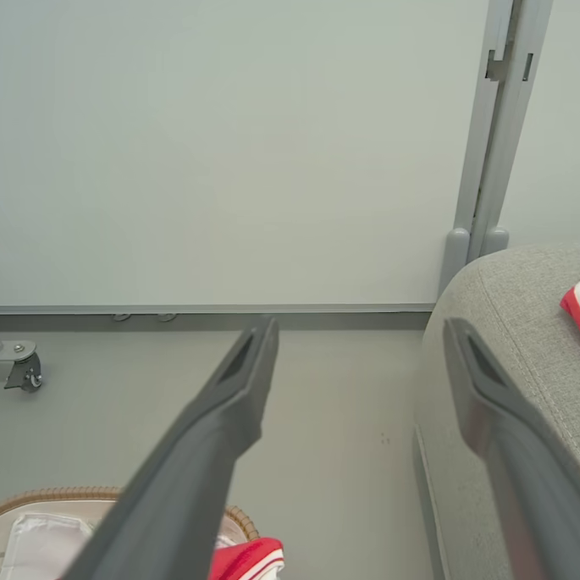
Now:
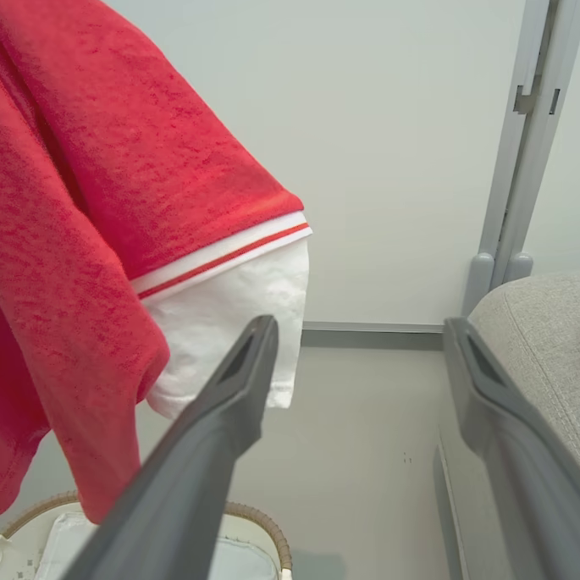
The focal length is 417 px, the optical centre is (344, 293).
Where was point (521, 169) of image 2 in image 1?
[494, 140]
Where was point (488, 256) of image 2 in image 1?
[463, 232]
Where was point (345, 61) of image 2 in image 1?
[307, 26]
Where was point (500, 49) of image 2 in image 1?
[470, 11]
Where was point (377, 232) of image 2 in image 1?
[348, 209]
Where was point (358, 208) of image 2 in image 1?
[328, 184]
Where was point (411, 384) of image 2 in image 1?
[389, 364]
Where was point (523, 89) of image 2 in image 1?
[495, 54]
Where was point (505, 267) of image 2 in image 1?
[480, 242]
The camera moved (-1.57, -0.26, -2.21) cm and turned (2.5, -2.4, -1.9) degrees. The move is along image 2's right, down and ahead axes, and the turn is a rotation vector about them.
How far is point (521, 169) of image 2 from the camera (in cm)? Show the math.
Match in image 1: (494, 140)
Lens distortion: small
With the camera's turn undone = (494, 140) rotated by (-2.5, 2.4, 1.9) degrees = (516, 163)
Disparity in y = 163 - 169 = -6 px, too small to triangulate
Estimated depth ≈ 65.2 cm
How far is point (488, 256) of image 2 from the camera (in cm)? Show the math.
Match in image 1: (463, 232)
Lens distortion: small
With the camera's turn undone = (463, 232) rotated by (-2.5, 2.4, 1.9) degrees = (483, 254)
Disparity in x = 483 - 488 = -5 px, too small to triangulate
Estimated depth ≈ 71.5 cm
